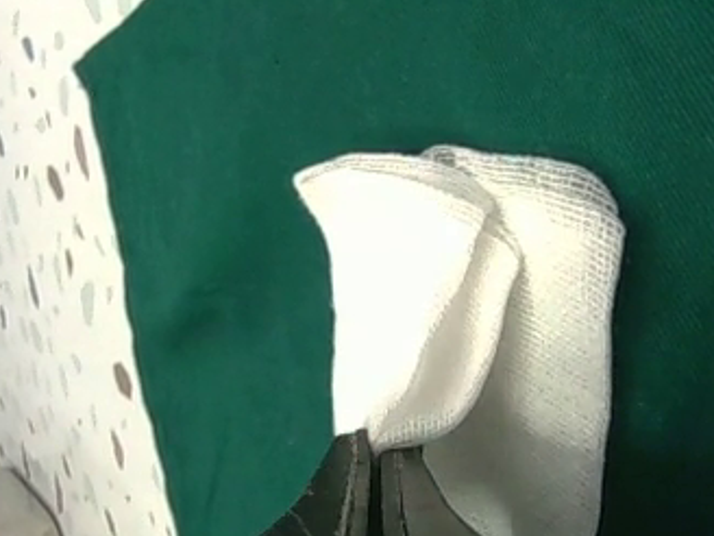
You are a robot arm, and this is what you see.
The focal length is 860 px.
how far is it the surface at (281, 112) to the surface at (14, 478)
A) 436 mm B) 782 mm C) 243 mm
A)
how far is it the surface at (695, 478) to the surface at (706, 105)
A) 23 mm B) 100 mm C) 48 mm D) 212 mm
C)
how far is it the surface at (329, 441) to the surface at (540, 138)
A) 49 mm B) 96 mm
B)
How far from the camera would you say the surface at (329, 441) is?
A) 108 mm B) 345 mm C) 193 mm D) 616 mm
C)
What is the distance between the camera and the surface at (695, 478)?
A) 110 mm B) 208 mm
A)
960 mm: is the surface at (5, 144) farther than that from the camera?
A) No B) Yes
A)
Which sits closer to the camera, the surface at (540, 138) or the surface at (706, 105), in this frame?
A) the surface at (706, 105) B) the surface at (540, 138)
A)
